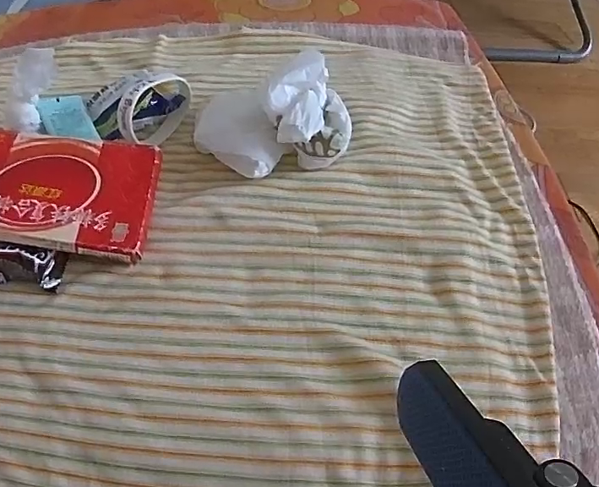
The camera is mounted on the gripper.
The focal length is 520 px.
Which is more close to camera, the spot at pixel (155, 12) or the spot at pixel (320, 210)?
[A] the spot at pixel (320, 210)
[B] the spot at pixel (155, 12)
A
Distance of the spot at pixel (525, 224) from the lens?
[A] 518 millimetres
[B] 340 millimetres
B
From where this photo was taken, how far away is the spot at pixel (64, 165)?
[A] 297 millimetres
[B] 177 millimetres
A
